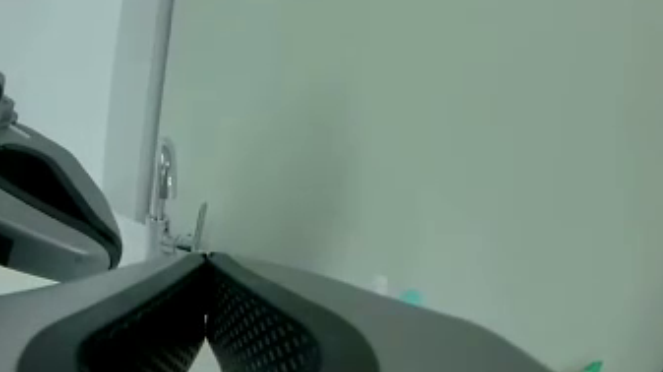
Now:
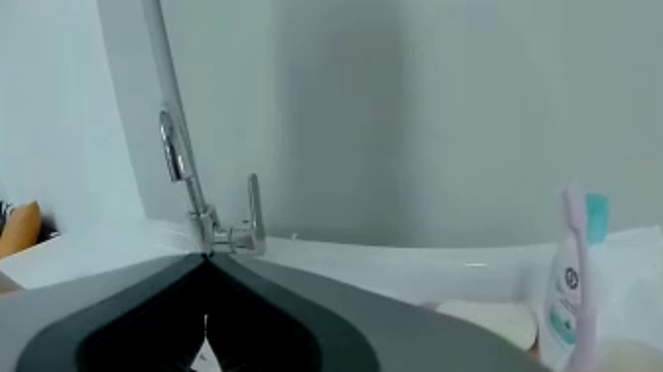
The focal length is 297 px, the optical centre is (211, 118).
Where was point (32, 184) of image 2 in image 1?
out of view
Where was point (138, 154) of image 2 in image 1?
[111, 153]
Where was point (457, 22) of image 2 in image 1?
[384, 145]
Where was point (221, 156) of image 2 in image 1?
[177, 175]
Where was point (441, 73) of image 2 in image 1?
[360, 176]
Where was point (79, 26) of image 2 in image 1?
[95, 25]
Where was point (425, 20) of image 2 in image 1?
[363, 136]
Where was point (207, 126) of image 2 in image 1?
[173, 148]
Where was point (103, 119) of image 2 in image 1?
[89, 112]
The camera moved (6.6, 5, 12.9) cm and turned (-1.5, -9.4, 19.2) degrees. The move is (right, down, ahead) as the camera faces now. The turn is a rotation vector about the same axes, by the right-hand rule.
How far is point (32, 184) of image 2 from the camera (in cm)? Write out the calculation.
Match in image 1: out of view, so can't triangulate
Estimated depth ≈ 140.1 cm
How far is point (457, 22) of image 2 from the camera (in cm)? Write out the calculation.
Match in image 1: (384, 145)
Lens distortion: too large to triangulate
Estimated depth ≈ 34.7 cm
